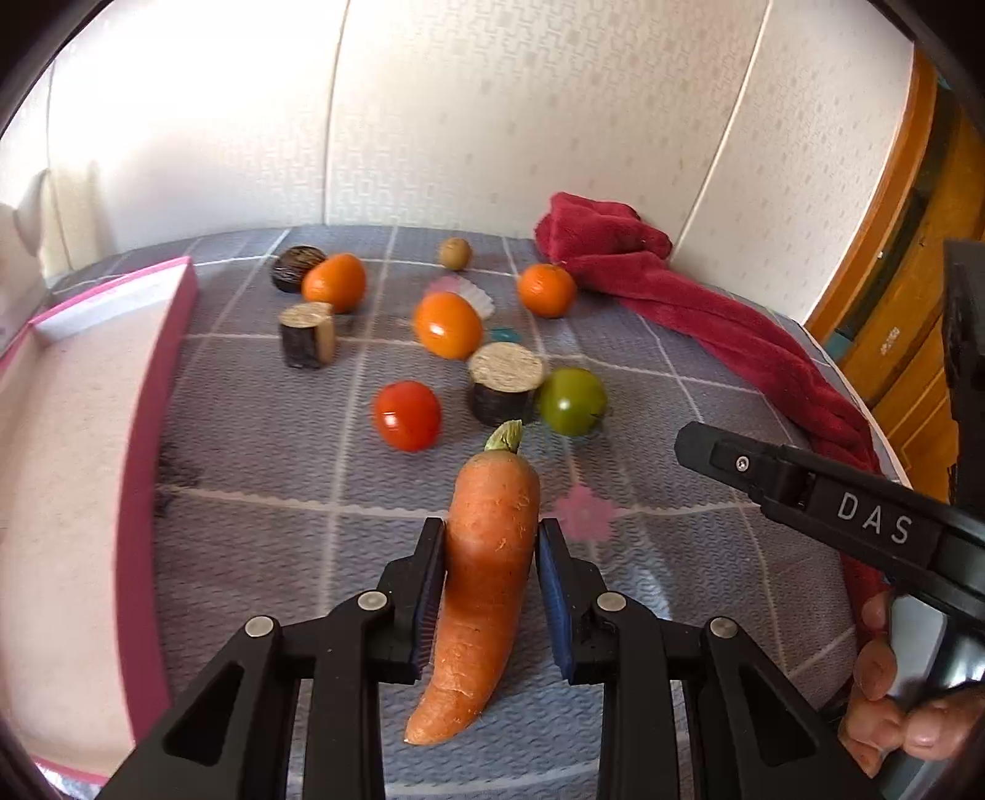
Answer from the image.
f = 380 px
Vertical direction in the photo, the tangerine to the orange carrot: down.
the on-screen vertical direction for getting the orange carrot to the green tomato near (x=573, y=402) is up
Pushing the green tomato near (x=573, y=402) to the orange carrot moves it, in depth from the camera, closer
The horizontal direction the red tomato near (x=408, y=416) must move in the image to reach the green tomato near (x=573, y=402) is right.
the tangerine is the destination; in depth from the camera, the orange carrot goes farther
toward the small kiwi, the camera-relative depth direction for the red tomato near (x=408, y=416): farther
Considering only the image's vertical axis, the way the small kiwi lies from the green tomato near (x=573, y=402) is up.
